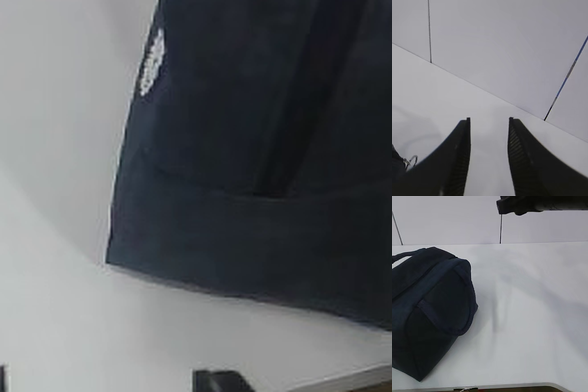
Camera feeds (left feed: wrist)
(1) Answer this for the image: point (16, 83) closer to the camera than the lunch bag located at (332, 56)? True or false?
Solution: false
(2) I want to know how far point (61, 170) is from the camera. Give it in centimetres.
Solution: 41.5 centimetres or so.
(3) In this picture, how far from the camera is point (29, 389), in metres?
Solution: It's roughly 0.348 metres from the lens.
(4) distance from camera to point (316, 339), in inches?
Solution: About 14.6 inches from the camera.
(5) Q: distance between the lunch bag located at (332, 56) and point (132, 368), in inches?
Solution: Looks like 6.4 inches.
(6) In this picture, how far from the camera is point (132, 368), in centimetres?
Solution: About 35.8 centimetres from the camera.
